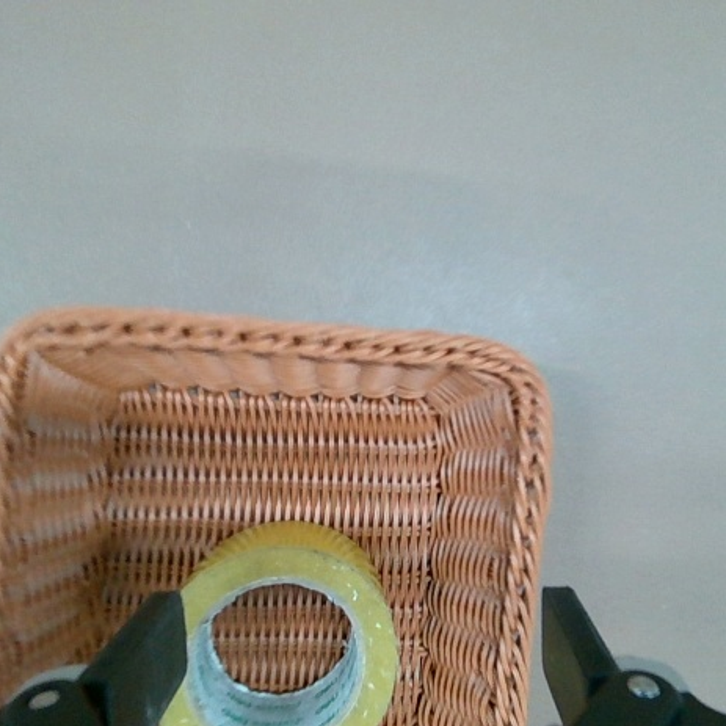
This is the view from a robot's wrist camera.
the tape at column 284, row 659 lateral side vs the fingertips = Left.
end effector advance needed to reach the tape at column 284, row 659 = 14.9 cm.
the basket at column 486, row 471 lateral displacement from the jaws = Right by 5.3 cm.
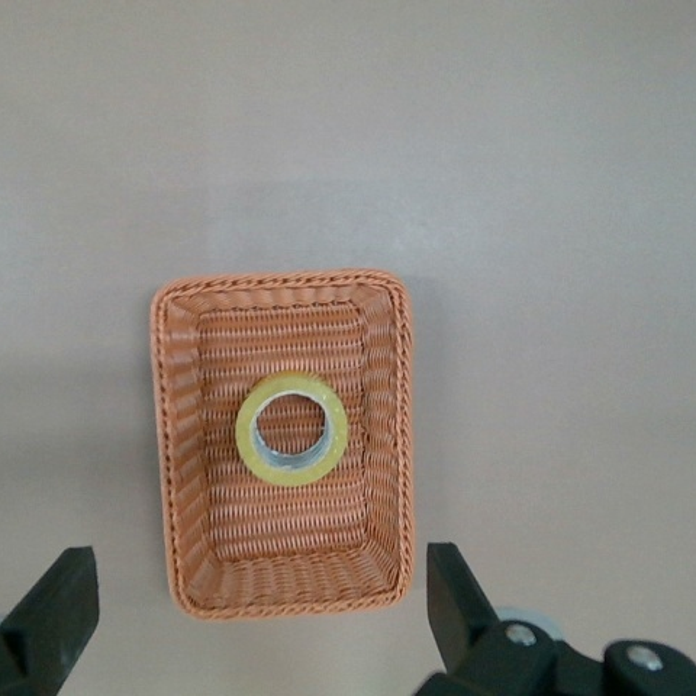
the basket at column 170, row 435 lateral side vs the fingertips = Left.
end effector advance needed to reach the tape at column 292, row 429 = 43.2 cm.
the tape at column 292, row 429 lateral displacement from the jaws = Right by 0.7 cm.
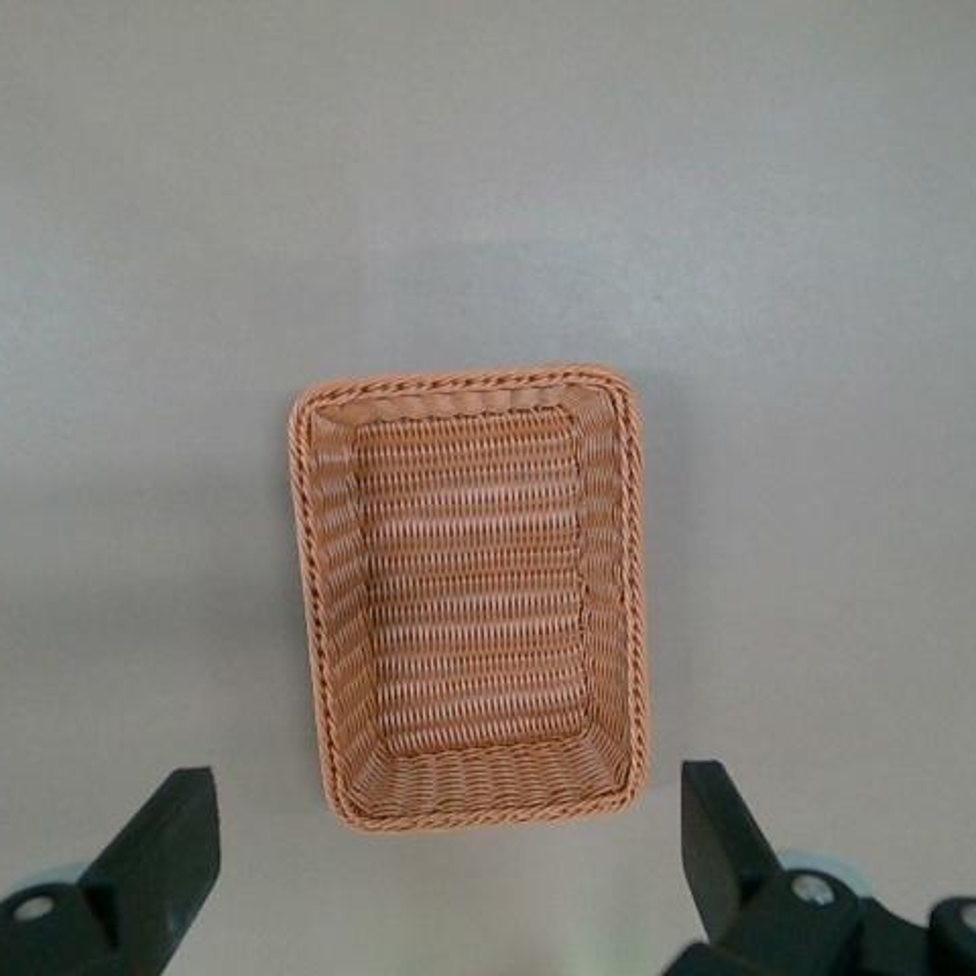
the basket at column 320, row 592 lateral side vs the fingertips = Left.
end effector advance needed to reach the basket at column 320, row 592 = 39.9 cm.
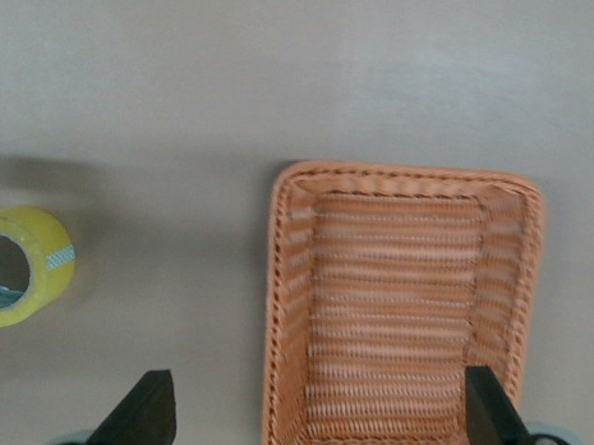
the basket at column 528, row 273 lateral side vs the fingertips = Right.
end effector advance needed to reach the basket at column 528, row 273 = 28.7 cm.
